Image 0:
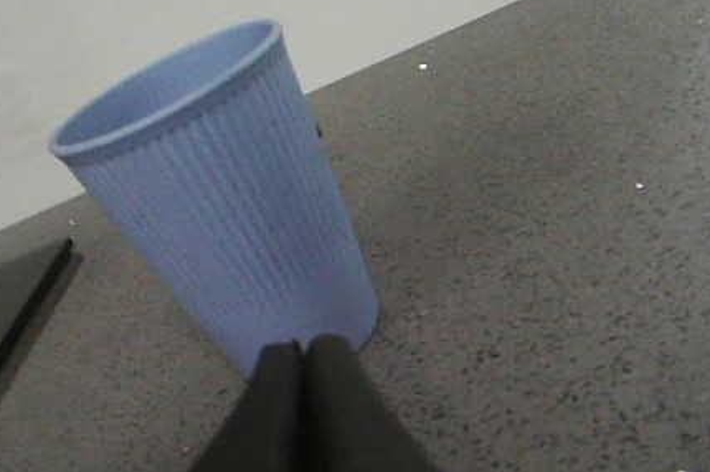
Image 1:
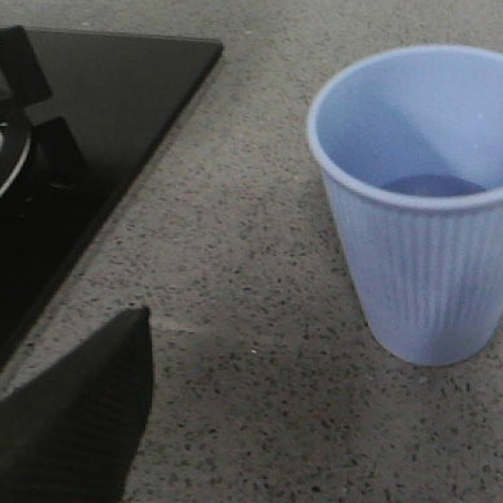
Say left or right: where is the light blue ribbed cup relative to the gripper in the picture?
right
